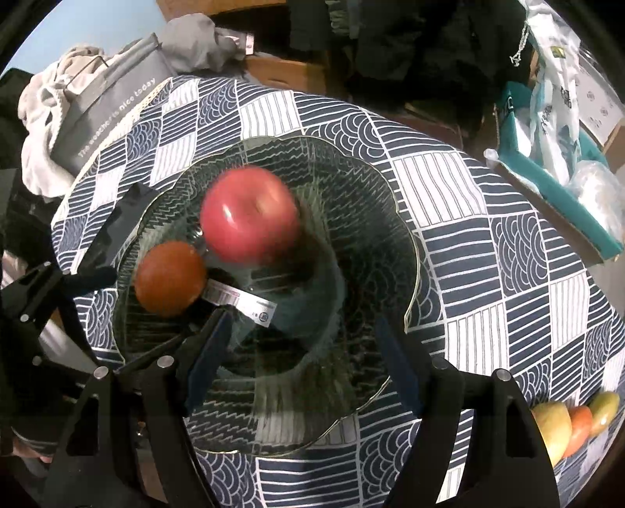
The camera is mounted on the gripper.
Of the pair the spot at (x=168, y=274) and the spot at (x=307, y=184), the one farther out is the spot at (x=307, y=184).
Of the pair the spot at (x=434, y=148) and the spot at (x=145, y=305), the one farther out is the spot at (x=434, y=148).
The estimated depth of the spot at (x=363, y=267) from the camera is 173mm.
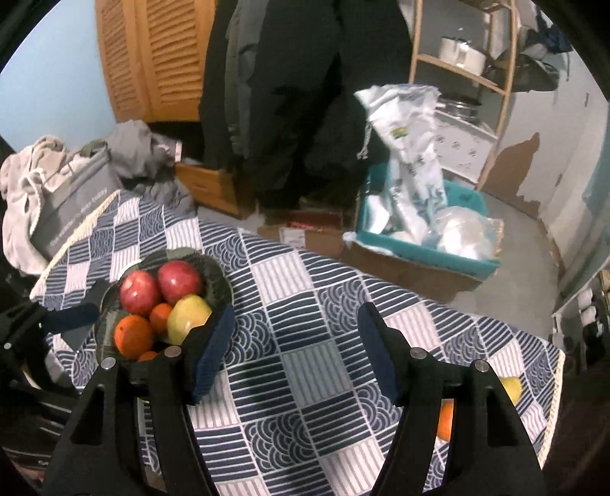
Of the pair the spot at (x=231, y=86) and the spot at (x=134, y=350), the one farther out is the spot at (x=231, y=86).
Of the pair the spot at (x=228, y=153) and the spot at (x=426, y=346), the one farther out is the spot at (x=228, y=153).
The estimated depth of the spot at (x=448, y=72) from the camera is 534mm.
